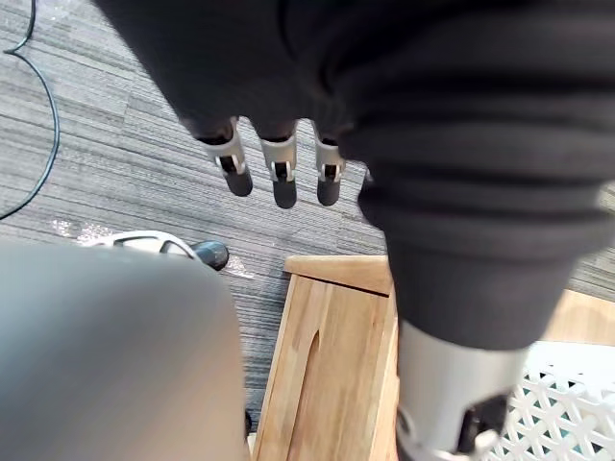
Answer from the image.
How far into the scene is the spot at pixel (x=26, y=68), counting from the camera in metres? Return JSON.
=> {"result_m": 0.469}
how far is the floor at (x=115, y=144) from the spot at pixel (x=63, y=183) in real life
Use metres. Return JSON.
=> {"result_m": 0.104}
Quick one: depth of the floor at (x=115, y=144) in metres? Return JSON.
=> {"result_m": 0.505}
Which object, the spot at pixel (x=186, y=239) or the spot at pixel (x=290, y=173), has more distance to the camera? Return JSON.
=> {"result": "spot at pixel (x=186, y=239)"}
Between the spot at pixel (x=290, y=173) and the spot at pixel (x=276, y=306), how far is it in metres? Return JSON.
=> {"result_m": 0.447}
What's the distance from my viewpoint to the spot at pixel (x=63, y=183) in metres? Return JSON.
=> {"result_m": 0.484}
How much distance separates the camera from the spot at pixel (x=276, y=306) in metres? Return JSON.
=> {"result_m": 0.589}
